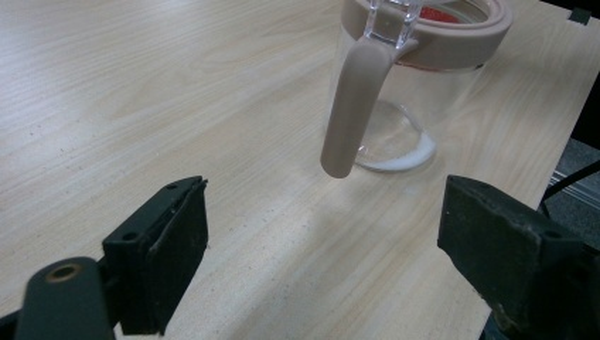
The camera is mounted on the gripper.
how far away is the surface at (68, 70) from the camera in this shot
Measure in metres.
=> Approximately 0.233 m.
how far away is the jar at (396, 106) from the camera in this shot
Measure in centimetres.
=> Approximately 16.2 cm.
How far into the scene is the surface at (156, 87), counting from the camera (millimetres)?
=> Approximately 230 mm.
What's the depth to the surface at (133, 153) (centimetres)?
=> Approximately 18.8 cm.
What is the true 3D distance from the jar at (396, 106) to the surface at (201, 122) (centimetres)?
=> Approximately 12.9 cm.
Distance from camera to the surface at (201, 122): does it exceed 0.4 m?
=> No.
